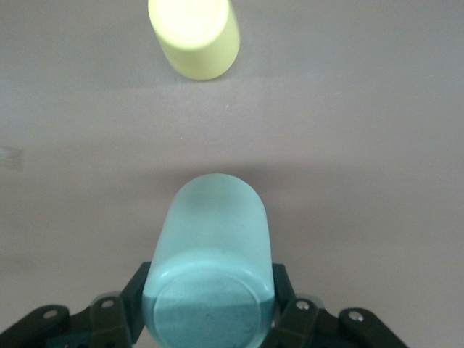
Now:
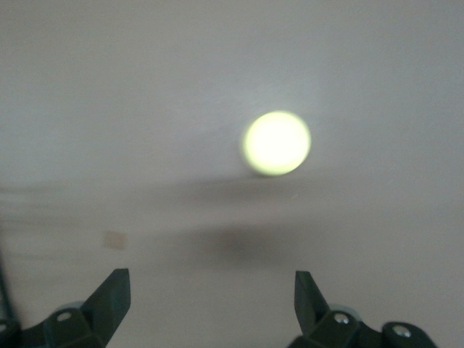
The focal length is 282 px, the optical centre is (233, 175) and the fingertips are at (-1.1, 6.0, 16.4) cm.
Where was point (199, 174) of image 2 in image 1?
[112, 76]
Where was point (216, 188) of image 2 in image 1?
[133, 94]
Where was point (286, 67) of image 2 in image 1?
out of view
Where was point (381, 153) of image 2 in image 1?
[327, 57]
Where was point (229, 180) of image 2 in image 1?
[149, 84]
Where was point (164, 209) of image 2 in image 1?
[69, 121]
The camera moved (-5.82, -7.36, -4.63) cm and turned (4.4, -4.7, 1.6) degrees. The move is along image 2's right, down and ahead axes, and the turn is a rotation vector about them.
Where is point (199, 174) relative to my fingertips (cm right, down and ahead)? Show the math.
Same point in image 1: (112, 76)
Lens distortion: small
Corrected for the turn = (112, 76) rotated by (-4.4, 4.7, -1.6) degrees = (139, 105)
Disparity in y = 105 − 174 = -69 px
Pixels from centre = 105 − 175 = -70 px
Depth = (focal length × move down − pixels from centre × move ahead) / disparity = (282 × (-7.36) − (-70) × (-4.63)) / (-69) = (-2075.52 − 324.1) / (-69) = -2399.62 / (-69) = 34.8 cm
Right of the camera = (x − centre x) × depth / focal length = (199 − 233) × 34.8 / 282 = -4.2 cm
Down from the camera = (y − centre y) × depth / focal length = (174 − 175) × 34.8 / 282 = -0.1 cm
Offset = (right, down, depth) − fingertips = (-4.2, -0.1, 34.8) − (-1.1, 6.0, 16.4) = (-3.1, -6.1, 18.4) cm
If I closed now, would that point be between the fingertips? no
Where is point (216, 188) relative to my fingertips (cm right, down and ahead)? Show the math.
Same point in image 1: (133, 94)
Lens distortion: small
Corrected for the turn = (133, 94) rotated by (-4.4, 4.7, -1.6) degrees = (158, 121)
Disparity in y = 121 − 188 = -67 px
Pixels from centre = 121 − 175 = -54 px
Depth = (focal length × move down − pixels from centre × move ahead) / disparity = (282 × (-7.36) − (-54) × (-4.63)) / (-67) = (-2075.52 − 250.02) / (-67) = -2325.54 / (-67) = 34.7 cm
Right of the camera = (x − centre x) × depth / focal length = (216 − 233) × 34.7 / 282 = -2.1 cm
Down from the camera = (y − centre y) × depth / focal length = (188 − 175) × 34.7 / 282 = 1.6 cm
Offset = (right, down, depth) − fingertips = (-2.1, 1.6, 34.7) − (-1.1, 6.0, 16.4) = (-1.0, -4.4, 18.3) cm
If I closed now, would that point be between the fingertips? no
